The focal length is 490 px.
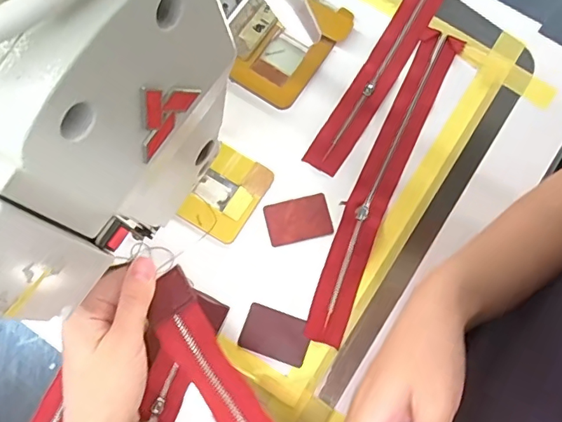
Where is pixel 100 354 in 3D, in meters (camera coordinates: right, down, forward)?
(-0.105, 0.083, 0.286)

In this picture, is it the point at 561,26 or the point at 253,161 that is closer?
the point at 253,161

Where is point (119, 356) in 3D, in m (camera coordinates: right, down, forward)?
(-0.095, 0.086, 0.290)

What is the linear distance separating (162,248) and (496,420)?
263 mm

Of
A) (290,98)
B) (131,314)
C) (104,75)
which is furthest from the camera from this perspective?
(290,98)

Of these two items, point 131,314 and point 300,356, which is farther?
point 300,356

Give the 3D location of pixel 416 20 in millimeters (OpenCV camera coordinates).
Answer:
(124, -174, 450)

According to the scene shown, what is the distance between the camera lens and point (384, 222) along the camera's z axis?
403 millimetres

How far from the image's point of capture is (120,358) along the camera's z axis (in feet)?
0.953

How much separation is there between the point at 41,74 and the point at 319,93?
30.6cm

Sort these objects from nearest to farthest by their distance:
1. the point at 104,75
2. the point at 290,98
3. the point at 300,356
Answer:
the point at 104,75, the point at 300,356, the point at 290,98

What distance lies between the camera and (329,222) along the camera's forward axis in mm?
400

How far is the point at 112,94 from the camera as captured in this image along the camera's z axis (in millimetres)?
168

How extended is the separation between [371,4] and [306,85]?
0.344ft

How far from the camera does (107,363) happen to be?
0.287 m

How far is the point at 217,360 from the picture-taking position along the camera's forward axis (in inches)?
11.74

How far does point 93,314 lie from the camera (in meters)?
0.296

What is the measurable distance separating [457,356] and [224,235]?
0.194 metres

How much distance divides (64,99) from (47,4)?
28 mm

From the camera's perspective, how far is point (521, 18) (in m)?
0.452

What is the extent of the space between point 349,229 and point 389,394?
151mm

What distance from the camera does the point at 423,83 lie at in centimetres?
42.7

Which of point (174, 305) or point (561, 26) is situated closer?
point (174, 305)
